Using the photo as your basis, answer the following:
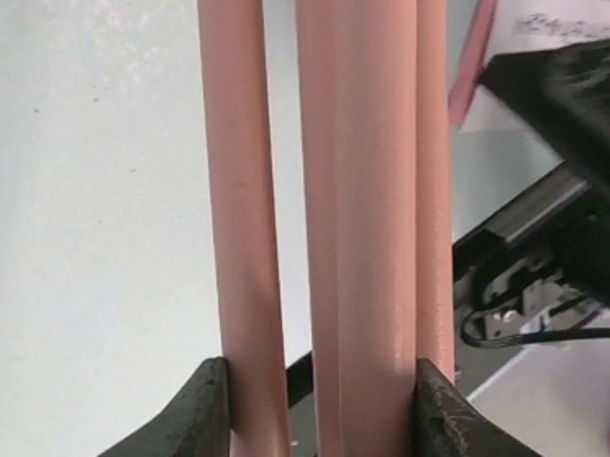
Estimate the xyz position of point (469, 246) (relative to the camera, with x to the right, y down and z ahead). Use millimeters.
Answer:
(104, 12, 441)

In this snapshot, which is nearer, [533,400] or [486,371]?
[486,371]

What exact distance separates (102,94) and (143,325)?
108 mm

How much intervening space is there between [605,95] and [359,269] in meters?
0.117

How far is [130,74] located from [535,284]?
32.7 cm

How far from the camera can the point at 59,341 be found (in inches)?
11.71

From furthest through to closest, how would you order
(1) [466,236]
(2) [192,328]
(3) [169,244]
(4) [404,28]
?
1. (1) [466,236]
2. (2) [192,328]
3. (3) [169,244]
4. (4) [404,28]

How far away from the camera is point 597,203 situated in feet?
1.576

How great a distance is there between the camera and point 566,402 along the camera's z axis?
25.11 inches

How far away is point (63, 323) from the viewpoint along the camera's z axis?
0.964 feet

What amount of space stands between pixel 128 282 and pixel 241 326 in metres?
0.183

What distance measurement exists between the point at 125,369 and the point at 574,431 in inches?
20.69

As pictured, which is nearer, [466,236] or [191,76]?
[191,76]

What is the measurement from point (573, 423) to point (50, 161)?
0.586 metres

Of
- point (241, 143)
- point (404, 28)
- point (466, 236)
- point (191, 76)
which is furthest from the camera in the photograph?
point (466, 236)

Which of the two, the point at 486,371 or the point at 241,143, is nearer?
the point at 241,143

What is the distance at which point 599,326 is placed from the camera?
540 millimetres

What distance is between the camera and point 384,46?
107 mm

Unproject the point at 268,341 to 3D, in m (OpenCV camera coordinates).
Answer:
(-0.007, 0.022, 0.133)

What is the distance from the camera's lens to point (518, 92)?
0.856 ft

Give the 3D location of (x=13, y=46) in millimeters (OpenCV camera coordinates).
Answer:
(-95, -59, 238)

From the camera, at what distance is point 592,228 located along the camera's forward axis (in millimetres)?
471

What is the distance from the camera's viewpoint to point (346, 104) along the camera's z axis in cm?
10.9
